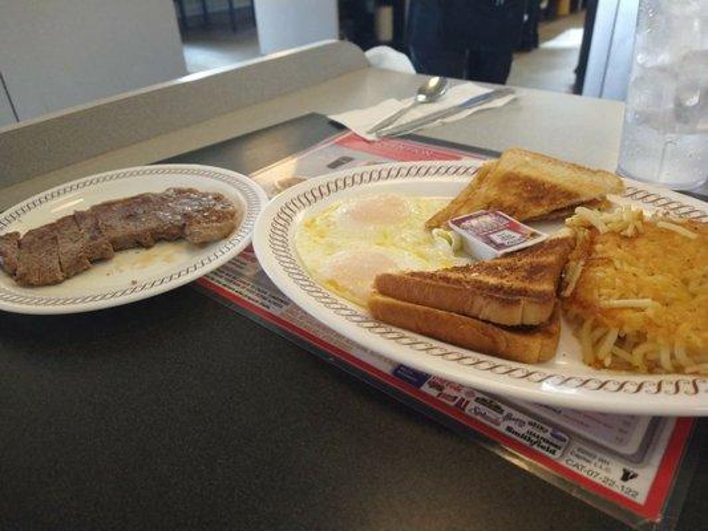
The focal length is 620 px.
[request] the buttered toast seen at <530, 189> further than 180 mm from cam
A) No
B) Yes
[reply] B
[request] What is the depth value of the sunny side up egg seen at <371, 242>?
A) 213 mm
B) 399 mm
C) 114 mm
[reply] B
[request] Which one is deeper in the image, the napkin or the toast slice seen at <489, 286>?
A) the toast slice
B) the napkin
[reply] B
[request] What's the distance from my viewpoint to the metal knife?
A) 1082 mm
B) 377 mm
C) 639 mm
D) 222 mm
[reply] C
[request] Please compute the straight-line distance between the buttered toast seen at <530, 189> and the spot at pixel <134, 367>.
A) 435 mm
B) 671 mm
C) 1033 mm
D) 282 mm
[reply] D
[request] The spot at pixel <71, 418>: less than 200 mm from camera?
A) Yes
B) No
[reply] B
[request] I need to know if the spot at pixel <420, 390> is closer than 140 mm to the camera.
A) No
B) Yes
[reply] A
